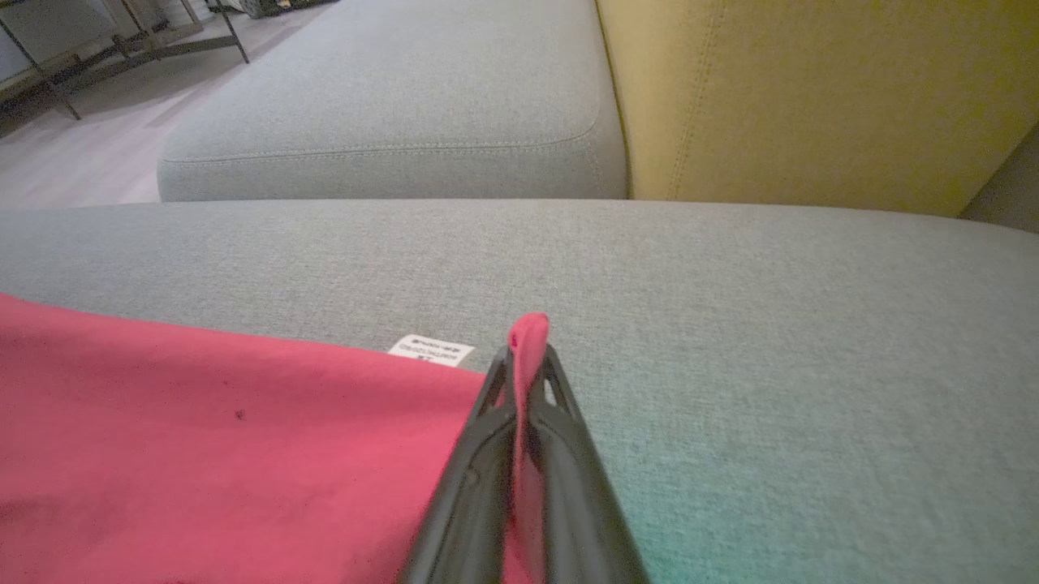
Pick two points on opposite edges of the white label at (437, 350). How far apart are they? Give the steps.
Physical size ≈ 3.1 cm
Edges: (396, 343), (464, 356)
Size in the image = √((464 − 396)² + (356 − 343)²) = 69 px
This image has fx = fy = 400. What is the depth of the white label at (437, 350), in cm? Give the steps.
Distance = focal length × physical size ÷ size in the image = 400 × 3.1 ÷ 69 = 18.0 cm
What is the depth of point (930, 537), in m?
0.12
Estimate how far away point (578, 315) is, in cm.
18.3
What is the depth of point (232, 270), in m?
0.22
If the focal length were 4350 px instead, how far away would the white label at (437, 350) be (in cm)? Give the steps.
Distance = focal length × physical size ÷ size in the image = 4350 × 3.1 ÷ 69 = 195.4 cm
